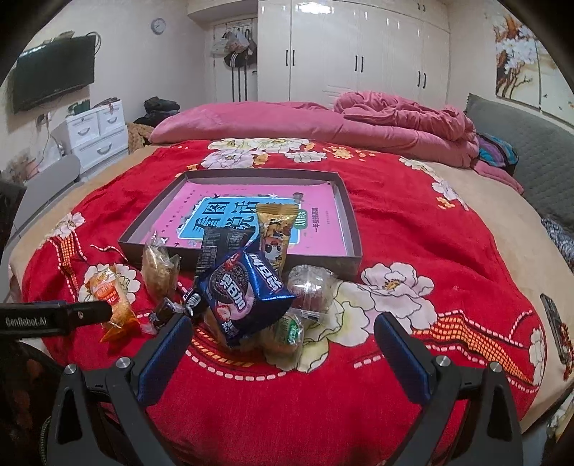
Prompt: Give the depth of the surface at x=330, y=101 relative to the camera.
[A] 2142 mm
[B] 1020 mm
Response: [A]

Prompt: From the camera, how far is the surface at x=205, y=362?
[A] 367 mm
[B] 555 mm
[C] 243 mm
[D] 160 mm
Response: [D]

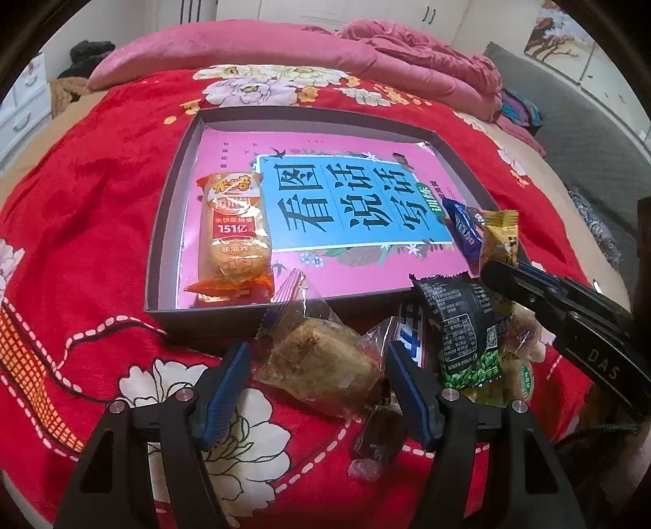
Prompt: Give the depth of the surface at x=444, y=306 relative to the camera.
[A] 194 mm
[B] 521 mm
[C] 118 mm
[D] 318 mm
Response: [C]

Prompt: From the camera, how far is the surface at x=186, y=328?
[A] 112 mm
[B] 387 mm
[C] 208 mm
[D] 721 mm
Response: [A]

